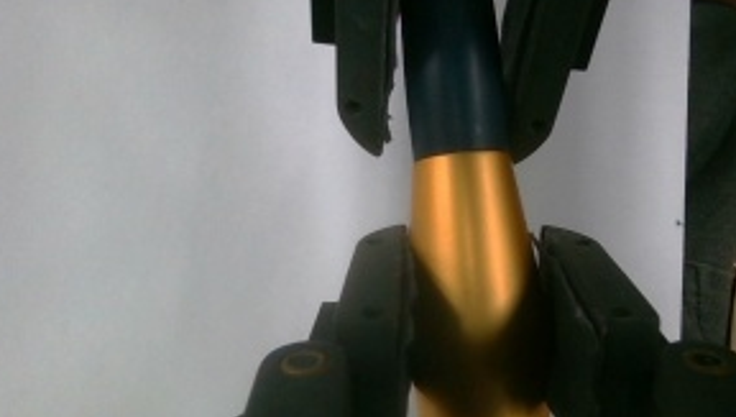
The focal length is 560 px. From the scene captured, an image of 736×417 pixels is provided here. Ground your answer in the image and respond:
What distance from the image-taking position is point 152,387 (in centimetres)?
16.2

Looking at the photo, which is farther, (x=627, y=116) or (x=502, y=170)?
(x=627, y=116)

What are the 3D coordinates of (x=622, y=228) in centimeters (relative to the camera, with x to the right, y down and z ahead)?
(8.8, 0.7, 18.3)

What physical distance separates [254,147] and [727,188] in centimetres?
22.4

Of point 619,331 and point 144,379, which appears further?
point 144,379

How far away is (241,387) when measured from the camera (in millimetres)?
164

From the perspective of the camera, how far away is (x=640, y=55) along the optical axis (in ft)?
0.651

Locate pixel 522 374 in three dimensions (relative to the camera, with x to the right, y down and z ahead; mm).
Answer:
(21, 23, 73)

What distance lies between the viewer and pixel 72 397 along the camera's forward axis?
0.524ft

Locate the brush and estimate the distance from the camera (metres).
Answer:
(474, 303), 0.074 metres

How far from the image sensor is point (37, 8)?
0.183 m

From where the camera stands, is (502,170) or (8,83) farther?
(8,83)

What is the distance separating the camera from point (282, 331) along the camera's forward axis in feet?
0.551

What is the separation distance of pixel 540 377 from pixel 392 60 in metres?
0.053

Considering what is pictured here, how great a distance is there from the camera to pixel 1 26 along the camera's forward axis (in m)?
0.180

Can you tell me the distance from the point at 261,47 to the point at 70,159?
67 mm

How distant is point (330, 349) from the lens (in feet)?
0.221

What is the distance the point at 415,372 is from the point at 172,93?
136mm
